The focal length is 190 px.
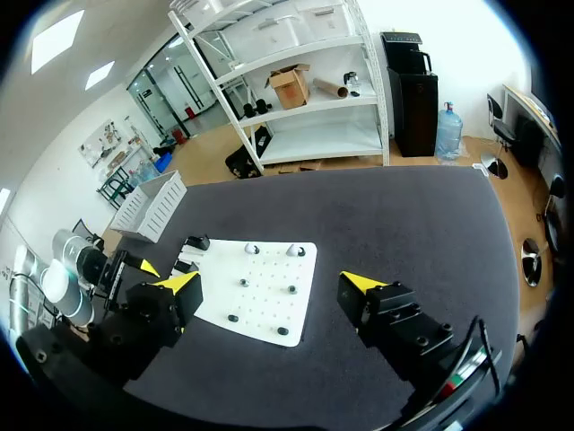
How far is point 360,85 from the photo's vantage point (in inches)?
44.56

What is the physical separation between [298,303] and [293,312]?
0.046 ft

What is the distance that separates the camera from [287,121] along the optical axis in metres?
1.847

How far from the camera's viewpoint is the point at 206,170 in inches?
94.75

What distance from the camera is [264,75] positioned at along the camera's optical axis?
141.2cm

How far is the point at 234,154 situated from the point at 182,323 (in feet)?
6.746

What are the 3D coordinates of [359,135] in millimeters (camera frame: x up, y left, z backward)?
(641, -717, -1434)

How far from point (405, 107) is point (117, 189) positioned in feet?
12.975

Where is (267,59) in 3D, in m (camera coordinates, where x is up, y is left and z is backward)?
(0.959, 0.051, -0.935)

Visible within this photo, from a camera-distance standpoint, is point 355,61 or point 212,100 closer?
point 355,61

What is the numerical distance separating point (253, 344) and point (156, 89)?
4.559 metres

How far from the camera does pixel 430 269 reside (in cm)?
18.8

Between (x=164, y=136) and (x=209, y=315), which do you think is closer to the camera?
(x=209, y=315)

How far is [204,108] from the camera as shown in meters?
3.332

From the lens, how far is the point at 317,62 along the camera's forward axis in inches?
47.66

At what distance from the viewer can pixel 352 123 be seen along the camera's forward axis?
62.38 inches

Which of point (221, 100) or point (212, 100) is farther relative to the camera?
point (212, 100)

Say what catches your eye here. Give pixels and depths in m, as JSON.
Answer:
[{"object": "board", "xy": [256, 292], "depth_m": 0.269}]
